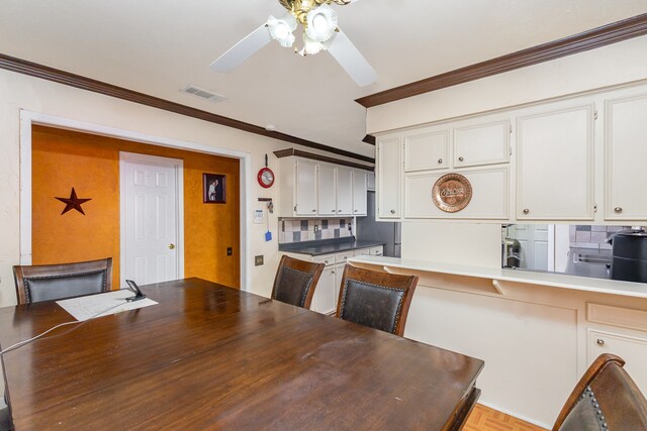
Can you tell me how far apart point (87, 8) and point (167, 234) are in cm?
252

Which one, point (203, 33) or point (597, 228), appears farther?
point (597, 228)

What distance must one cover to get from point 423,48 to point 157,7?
1.43 metres

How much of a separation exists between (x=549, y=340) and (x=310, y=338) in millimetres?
1585

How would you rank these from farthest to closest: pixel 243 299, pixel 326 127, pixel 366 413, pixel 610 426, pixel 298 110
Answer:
pixel 326 127 → pixel 298 110 → pixel 243 299 → pixel 366 413 → pixel 610 426

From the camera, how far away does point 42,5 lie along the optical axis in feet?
4.65

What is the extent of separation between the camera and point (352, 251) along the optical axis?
4.16 meters

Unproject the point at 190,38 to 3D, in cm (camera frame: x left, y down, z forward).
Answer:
(75, -100, 168)

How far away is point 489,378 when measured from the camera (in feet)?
6.67

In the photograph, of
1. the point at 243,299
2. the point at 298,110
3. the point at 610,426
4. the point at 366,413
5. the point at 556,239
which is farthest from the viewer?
the point at 298,110

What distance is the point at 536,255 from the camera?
2271 millimetres

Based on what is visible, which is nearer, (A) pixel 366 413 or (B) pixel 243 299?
(A) pixel 366 413

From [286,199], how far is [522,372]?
9.22ft

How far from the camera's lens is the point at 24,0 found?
4.53 ft

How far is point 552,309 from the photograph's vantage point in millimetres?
1825

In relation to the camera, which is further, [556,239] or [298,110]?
[298,110]

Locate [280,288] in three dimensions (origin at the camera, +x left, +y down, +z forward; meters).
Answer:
(0.29, 0.49, 2.00)

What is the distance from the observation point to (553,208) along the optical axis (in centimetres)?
183

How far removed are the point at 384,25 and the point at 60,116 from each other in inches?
90.5

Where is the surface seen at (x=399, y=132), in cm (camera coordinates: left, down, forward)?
(-63, -69, 247)

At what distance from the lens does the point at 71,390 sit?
0.86m

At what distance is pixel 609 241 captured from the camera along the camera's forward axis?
2.32 m

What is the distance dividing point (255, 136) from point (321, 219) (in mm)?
1737
